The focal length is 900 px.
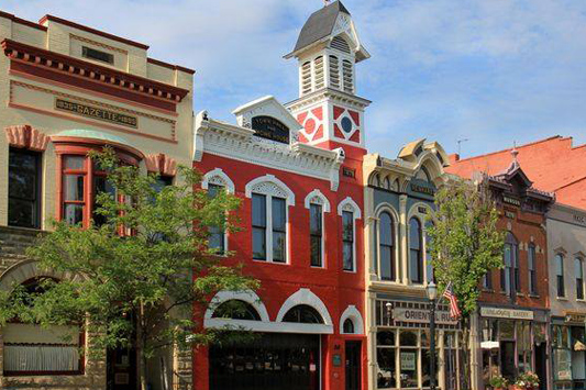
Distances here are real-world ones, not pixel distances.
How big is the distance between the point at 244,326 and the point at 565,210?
74.5 feet

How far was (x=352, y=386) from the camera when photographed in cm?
3268

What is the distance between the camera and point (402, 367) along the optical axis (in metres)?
34.8

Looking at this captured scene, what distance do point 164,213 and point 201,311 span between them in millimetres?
6342

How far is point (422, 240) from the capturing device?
120ft

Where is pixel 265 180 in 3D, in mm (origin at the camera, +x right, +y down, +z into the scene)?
(-934, -487, 30571)

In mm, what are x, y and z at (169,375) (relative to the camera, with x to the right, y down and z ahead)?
(-3600, 5276, 26406)

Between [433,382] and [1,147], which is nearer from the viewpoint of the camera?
[1,147]

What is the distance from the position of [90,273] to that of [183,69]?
921 centimetres

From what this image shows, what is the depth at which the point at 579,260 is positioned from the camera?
45.9m

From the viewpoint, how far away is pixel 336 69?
3481 centimetres

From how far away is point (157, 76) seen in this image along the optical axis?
27660 mm

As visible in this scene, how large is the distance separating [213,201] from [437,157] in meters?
17.5

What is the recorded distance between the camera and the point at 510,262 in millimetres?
41424

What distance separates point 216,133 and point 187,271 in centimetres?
612

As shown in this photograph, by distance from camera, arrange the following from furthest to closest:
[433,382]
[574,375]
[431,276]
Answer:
[574,375]
[431,276]
[433,382]

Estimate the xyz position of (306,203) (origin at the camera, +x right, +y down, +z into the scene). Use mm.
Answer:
(470, 313, 31909)

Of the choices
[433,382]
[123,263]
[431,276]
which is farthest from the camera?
[431,276]

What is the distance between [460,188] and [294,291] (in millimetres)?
8126

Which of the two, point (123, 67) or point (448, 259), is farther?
point (448, 259)

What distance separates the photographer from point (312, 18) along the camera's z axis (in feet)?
119

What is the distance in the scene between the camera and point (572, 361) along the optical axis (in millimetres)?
44068

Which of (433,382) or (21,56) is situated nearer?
(21,56)
